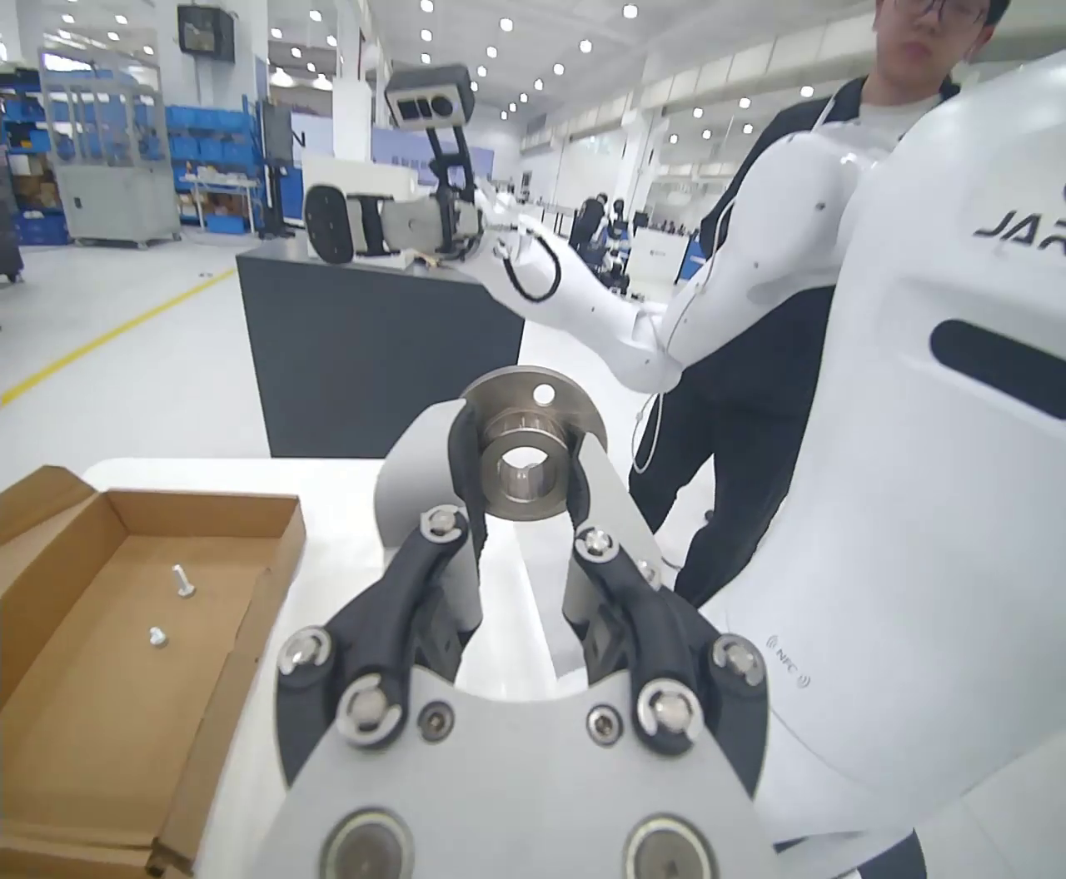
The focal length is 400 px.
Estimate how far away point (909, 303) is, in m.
0.19
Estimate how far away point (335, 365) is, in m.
1.12
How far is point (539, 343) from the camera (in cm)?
381.0
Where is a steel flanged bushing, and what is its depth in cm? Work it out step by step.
Location: (535, 416)
Edge pixels: (525, 366), (555, 514)
Size in the image = √((555 - 525)² + (514 - 366)²) = 151 px
Physical size ≈ 5.3 cm
Depth = focal length · physical size / size in the image = 400 · 5.3 / 151 = 14.0 cm
